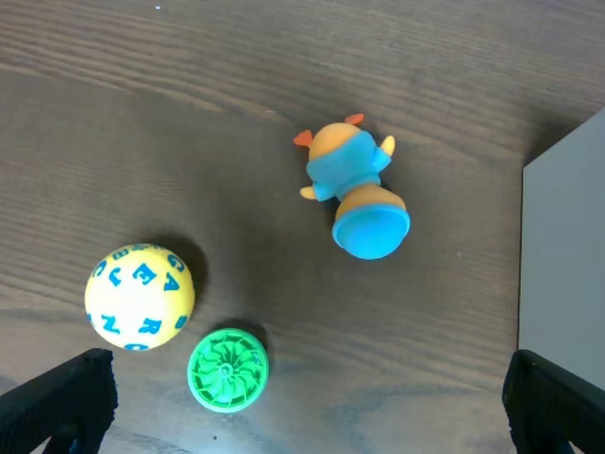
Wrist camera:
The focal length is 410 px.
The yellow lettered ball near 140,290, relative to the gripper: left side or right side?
Left
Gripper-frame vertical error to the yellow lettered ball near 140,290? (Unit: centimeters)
Down 6.4 centimeters
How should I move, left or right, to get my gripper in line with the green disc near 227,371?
Left
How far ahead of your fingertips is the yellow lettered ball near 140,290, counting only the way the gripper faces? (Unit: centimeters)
12.4 centimeters
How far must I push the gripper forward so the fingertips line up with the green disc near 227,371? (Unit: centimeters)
12.2 centimeters
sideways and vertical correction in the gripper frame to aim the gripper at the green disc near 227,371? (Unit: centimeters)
Left 4.8 centimeters and down 12.4 centimeters
